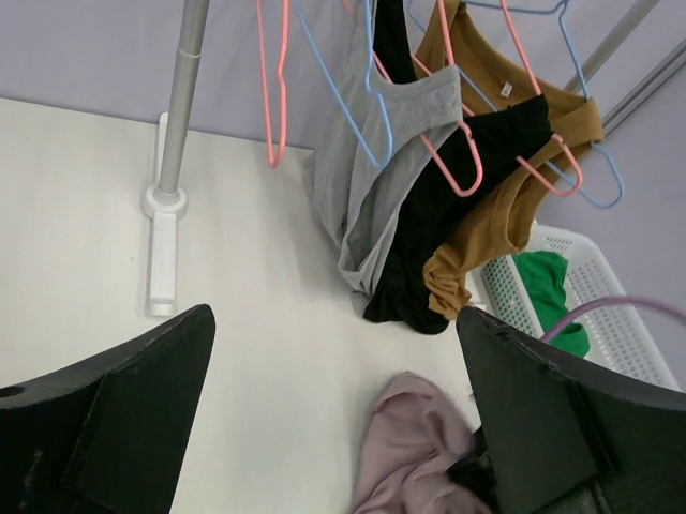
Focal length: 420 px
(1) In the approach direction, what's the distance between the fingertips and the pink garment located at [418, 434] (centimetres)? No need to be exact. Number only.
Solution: 10
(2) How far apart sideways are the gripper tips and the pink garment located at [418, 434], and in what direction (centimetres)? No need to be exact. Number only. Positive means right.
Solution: +10
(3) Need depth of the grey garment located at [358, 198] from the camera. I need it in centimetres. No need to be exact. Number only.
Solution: 52
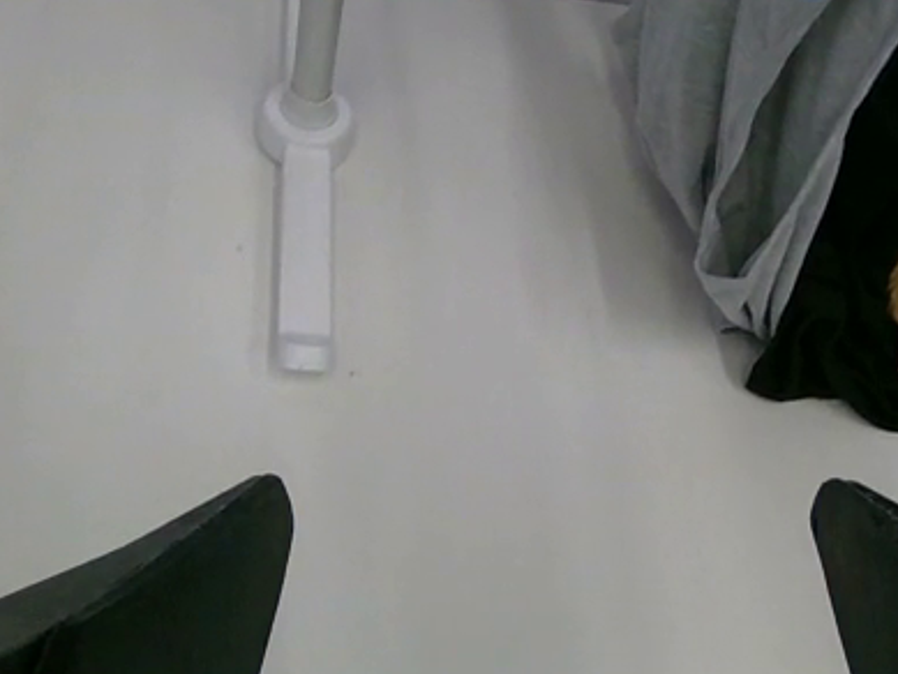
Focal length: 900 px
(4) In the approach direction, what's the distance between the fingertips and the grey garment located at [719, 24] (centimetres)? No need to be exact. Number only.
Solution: 40
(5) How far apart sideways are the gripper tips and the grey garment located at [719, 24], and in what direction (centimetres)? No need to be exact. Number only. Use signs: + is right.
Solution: +8
